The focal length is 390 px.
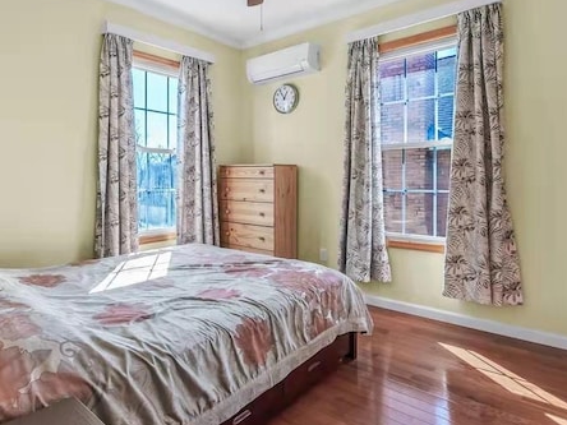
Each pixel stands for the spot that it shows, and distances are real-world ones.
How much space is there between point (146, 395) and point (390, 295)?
262cm

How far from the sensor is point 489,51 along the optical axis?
2.83 m

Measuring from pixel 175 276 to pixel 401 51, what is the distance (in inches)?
102

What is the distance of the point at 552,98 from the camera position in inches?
107

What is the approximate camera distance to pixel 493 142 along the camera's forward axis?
2836 mm

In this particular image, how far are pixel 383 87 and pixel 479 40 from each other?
82 cm

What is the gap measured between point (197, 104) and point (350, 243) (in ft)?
6.44

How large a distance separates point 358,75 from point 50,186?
105 inches

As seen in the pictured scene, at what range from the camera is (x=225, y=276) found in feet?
7.43

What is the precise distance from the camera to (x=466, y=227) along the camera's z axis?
9.79 ft

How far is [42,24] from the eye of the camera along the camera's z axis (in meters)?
2.64

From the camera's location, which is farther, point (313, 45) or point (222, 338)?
point (313, 45)

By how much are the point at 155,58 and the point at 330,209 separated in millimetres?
2167

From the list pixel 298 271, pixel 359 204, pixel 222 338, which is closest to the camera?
pixel 222 338

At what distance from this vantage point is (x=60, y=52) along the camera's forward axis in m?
2.76

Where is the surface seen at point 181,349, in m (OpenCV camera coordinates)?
(-0.38, 0.50, 1.45)

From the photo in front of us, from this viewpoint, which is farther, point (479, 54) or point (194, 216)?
point (194, 216)

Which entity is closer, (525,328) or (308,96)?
(525,328)

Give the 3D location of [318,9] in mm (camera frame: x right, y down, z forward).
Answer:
(317, -1875, 3536)

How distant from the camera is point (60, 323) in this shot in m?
1.40

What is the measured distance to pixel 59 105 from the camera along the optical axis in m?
2.78

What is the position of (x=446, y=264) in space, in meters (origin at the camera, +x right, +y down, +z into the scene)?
(1.21, 0.38, 3.07)

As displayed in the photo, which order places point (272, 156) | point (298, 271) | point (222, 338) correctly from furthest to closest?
point (272, 156) > point (298, 271) > point (222, 338)
